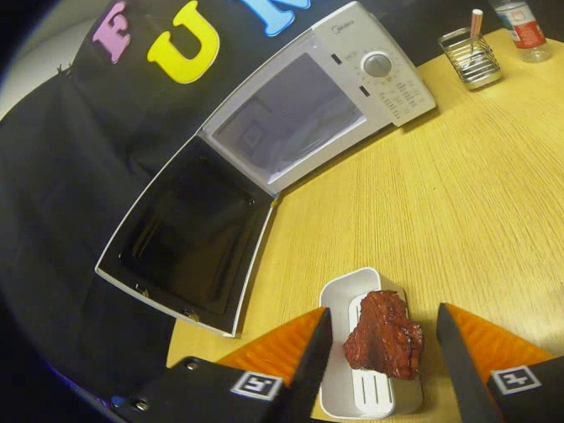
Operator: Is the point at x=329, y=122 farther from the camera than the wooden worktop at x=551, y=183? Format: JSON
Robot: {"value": true}
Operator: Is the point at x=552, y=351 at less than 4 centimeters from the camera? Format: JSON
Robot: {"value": false}
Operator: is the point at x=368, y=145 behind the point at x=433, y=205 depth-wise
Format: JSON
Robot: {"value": true}
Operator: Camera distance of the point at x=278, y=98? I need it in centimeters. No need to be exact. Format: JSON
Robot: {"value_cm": 43}
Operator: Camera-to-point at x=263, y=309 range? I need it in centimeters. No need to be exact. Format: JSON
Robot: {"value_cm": 39}
